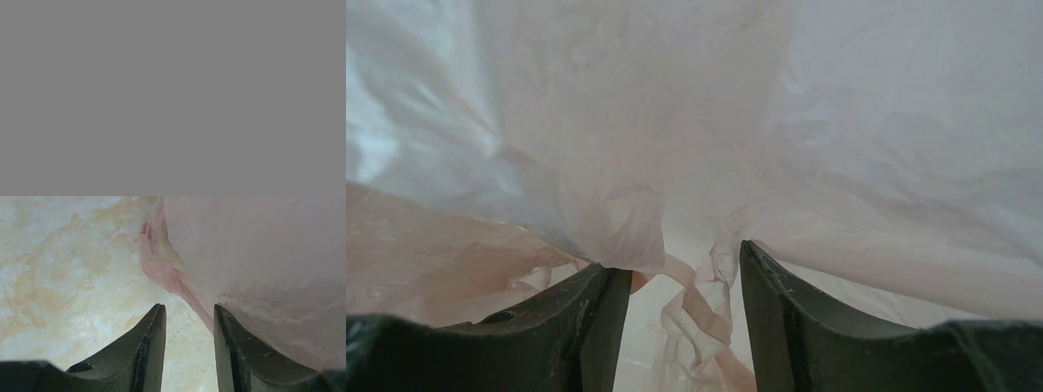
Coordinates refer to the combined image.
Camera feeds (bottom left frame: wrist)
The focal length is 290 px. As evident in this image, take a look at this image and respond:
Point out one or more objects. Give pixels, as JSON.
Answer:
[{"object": "bag-covered bin wall", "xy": [330, 234]}]

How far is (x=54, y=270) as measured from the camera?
0.221 meters

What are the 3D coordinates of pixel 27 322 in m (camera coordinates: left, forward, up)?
(0.107, 0.224, -0.021)

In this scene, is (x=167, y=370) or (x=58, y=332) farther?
(x=167, y=370)

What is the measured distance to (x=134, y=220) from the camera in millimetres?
231

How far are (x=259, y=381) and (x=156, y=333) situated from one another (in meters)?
0.059

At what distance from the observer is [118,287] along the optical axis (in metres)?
0.241

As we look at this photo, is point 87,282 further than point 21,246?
Yes

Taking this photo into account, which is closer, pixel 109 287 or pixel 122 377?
pixel 122 377

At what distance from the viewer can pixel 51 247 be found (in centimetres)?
21.5

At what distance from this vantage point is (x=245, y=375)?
0.235 feet

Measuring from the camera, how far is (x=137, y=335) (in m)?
0.107

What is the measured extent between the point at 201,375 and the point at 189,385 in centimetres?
1.5

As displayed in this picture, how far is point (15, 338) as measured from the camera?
8.81 inches

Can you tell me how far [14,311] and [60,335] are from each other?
3.8 centimetres

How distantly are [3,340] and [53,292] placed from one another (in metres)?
0.048

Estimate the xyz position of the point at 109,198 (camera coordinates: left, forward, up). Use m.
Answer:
(0.048, 0.220, 0.072)

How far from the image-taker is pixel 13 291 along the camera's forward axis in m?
0.215
